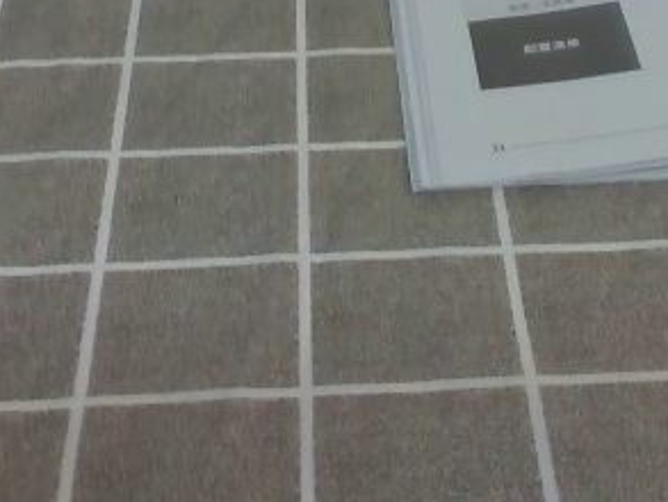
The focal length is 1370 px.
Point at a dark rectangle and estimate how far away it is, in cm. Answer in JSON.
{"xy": [589, 39], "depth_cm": 39.0}
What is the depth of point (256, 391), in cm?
30.1
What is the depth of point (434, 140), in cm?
36.3
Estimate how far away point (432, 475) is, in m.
0.282
